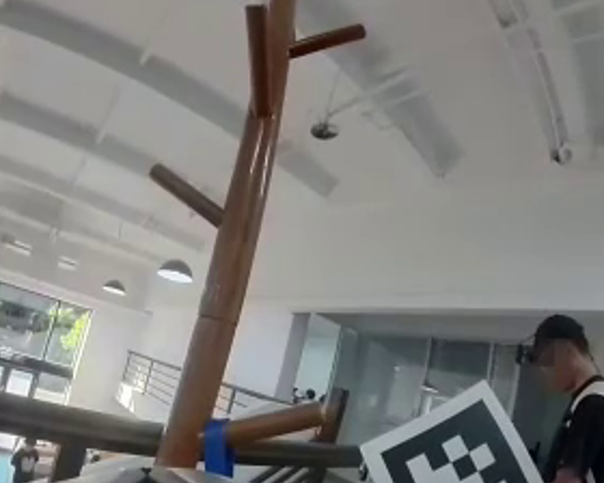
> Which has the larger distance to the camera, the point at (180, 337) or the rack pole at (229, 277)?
The point at (180, 337), by depth.
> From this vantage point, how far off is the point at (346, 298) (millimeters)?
It's roughly 4437 millimeters from the lens.
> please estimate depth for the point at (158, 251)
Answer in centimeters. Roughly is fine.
Approximately 613 centimeters.
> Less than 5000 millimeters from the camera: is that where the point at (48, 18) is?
yes
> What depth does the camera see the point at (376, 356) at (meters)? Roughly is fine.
Depth: 5.58 meters.
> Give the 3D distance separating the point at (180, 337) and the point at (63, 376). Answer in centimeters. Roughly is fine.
Around 252 centimeters.
